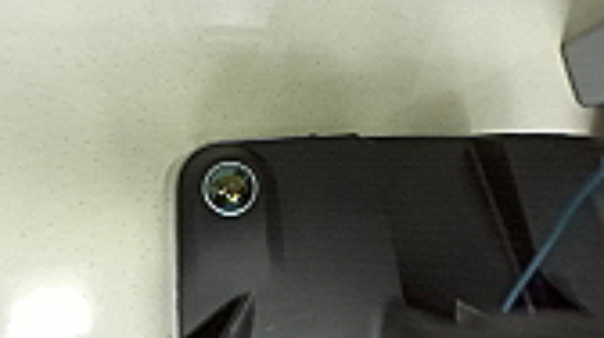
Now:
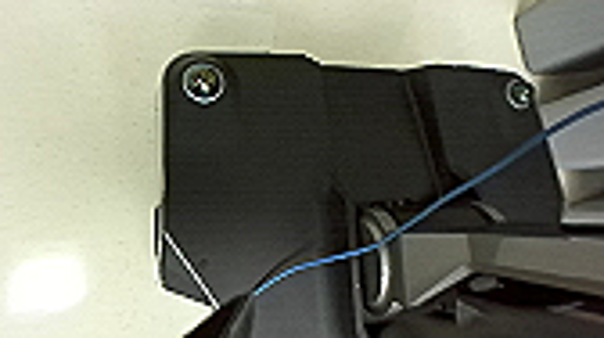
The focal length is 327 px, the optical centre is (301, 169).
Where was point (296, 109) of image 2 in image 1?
[349, 212]
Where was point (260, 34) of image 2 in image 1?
[281, 82]
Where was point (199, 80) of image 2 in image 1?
[225, 189]
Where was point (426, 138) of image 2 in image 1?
[505, 227]
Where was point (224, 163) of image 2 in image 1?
[260, 298]
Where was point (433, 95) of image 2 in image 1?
[513, 173]
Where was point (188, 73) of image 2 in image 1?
[210, 178]
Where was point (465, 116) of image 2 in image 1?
[554, 198]
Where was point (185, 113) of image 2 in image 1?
[205, 231]
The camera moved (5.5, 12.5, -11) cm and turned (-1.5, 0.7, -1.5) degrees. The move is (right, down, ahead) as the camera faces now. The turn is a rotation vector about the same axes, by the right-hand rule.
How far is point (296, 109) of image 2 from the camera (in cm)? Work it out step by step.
Match in image 1: (349, 212)
Lens distortion: small
With the camera's turn undone = (349, 212) rotated by (1.5, -0.7, 1.5) degrees = (344, 204)
Parallax in y = 204 - 109 = 95 px
Pixels from centre = 204 - 169 = 35 px
Depth = (focal length * move down - pixels from centre * move ahead) / parallax = (327 * 12.5 - 35 * (-11)) / 95 = (4087.5 - (-385)) / 95 = 4472.5 / 95 = 47.1 cm
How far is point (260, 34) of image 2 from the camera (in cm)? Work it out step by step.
Match in image 1: (281, 82)
Lens distortion: small
With the camera's turn undone = (281, 82) rotated by (1.5, -0.7, 1.5) degrees = (279, 72)
Parallax in y = 72 - 34 = 38 px
Pixels from centre = 72 - 169 = -97 px
Depth = (focal length * move down - pixels from centre * move ahead) / parallax = (327 * 12.5 - (-97) * (-11)) / 38 = (4087.5 - 1067) / 38 = 3020.5 / 38 = 79.5 cm
